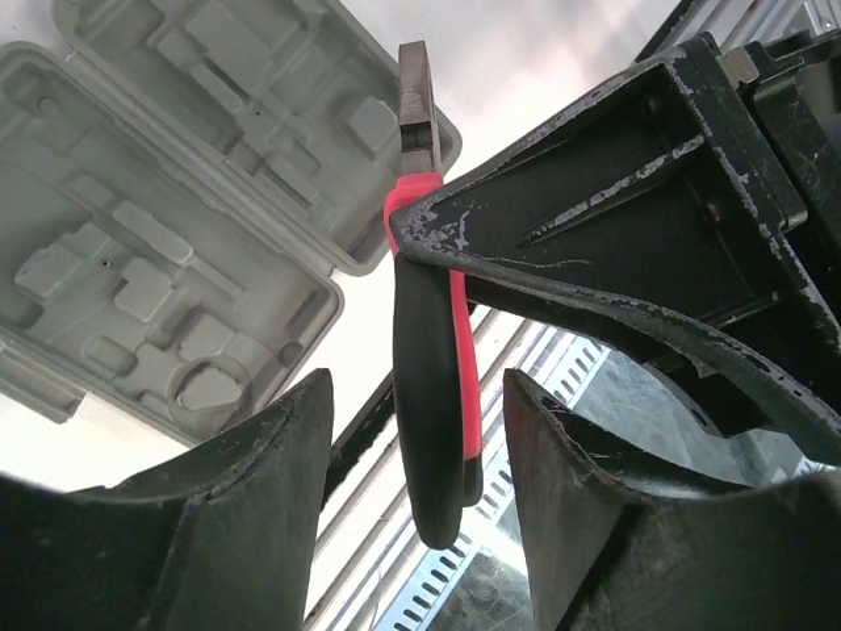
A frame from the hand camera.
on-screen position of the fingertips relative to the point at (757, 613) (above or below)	above
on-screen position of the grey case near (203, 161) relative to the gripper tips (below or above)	above
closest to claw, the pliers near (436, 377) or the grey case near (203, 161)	the pliers
